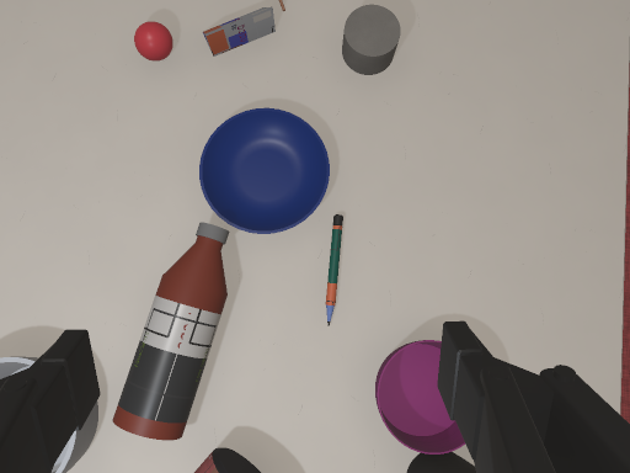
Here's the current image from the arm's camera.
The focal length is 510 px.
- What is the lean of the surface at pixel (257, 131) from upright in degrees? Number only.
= 57
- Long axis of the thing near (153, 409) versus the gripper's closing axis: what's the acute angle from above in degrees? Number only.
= 72
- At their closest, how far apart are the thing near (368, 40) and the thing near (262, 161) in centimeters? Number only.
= 8.7
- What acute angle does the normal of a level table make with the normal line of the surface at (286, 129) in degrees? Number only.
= 38
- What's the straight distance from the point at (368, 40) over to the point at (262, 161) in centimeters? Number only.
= 16.7
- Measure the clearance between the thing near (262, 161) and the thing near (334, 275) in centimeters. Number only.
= 2.4
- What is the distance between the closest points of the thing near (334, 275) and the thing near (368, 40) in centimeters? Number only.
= 16.2
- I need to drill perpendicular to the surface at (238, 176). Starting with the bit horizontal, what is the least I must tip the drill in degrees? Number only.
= 89
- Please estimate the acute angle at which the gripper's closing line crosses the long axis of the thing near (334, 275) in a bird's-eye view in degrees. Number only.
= 83
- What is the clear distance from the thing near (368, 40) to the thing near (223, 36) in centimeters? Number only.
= 7.7
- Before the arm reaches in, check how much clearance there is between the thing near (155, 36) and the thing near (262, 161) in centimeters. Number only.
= 10.1
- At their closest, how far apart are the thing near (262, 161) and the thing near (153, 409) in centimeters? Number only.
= 0.7
